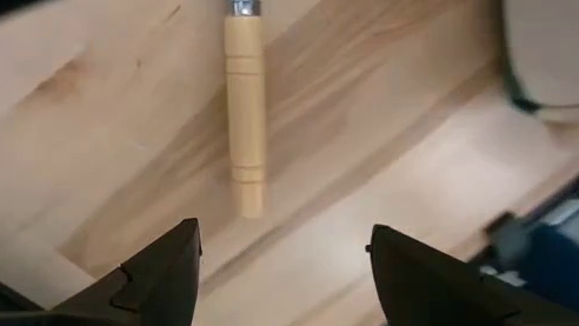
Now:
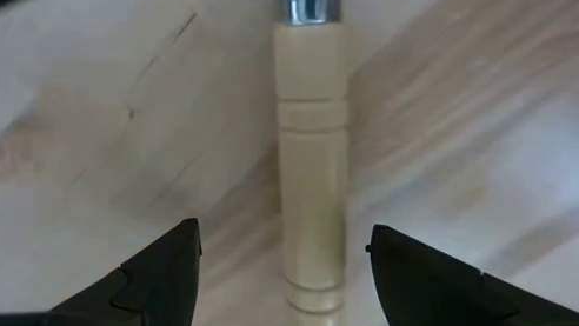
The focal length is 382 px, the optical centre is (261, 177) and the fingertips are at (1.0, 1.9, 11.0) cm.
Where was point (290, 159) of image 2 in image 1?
[233, 92]
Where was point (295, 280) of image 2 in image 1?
[235, 167]
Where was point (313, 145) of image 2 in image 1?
[248, 82]
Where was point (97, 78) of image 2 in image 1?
[120, 39]
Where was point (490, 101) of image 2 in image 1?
[344, 68]
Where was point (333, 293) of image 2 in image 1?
[261, 170]
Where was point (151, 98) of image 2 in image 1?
[151, 54]
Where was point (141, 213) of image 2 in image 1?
[140, 128]
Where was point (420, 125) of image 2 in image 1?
[306, 80]
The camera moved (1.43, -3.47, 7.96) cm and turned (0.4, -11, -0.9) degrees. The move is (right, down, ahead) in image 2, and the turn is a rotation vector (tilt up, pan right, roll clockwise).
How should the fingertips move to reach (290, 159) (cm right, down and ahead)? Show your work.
Same point in image 1: (233, 92)
Lens distortion: small
With the camera's turn undone = (233, 92) rotated by (-0.4, 11, 0.9) degrees = (308, 95)
Parallax in y = 95 - 159 = -64 px
Pixels from centre = 95 - 177 = -82 px
Depth = (focal length * move down - pixels from centre * move ahead) / parallax = (382 * (-3.47) - (-82) * 7.96) / (-64) = (-1325.54 - (-652.72)) / (-64) = -672.82 / (-64) = 10.5 cm
Right of the camera = (x - centre x) * depth / focal length = (290 - 261) * 10.5 / 382 = 0.8 cm
Down from the camera = (y - centre y) * depth / focal length = (159 - 177) * 10.5 / 382 = -0.5 cm
Offset = (right, down, depth) - fingertips = (0.8, -0.5, 10.5) - (1.0, 1.9, 11.0) = (-0.2, -2.4, -0.5) cm
Would closing now pinch that exact spot? no
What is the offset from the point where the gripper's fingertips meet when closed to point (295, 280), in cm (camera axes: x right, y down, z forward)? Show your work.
Same point in image 1: (235, 167)
Lens distortion: small
With the camera's turn undone = (235, 167) rotated by (-0.4, 11, 0.9) degrees = (309, 170)
Parallax in y = 170 - 280 = -110 px
Pixels from centre = 170 - 177 = -7 px
Depth = (focal length * move down - pixels from centre * move ahead) / parallax = (382 * (-3.47) - (-7) * 7.96) / (-110) = (-1325.54 - (-55.72)) / (-110) = -1269.82 / (-110) = 11.5 cm
Right of the camera = (x - centre x) * depth / focal length = (295 - 261) * 11.5 / 382 = 1.0 cm
Down from the camera = (y - centre y) * depth / focal length = (280 - 177) * 11.5 / 382 = 3.1 cm
Offset = (right, down, depth) - fingertips = (1.0, 3.1, 11.5) - (1.0, 1.9, 11.0) = (0.0, 1.2, 0.5) cm
Would closing now pinch that exact spot? maybe
